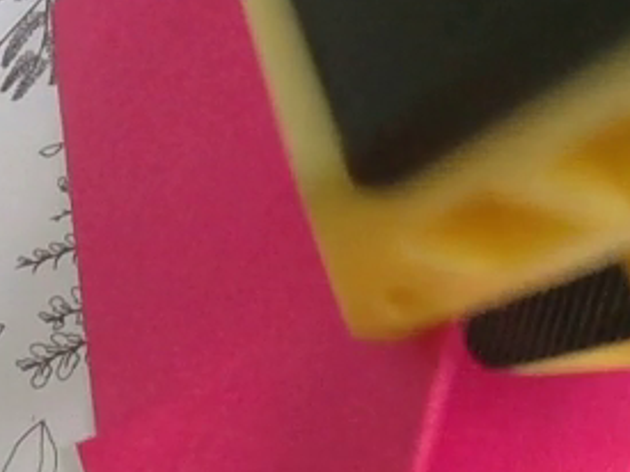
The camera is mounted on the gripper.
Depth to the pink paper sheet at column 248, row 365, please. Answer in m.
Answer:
Approximately 0.120 m.
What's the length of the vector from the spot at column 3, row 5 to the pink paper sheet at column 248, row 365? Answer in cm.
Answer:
About 10.4 cm, straight-line.
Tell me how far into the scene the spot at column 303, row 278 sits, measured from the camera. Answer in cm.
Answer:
12.1 cm.
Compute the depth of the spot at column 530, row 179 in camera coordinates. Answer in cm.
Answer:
Depth: 5.0 cm.
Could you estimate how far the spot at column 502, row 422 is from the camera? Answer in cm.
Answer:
Its depth is about 12.8 cm.
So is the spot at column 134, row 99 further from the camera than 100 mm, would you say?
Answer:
Yes.
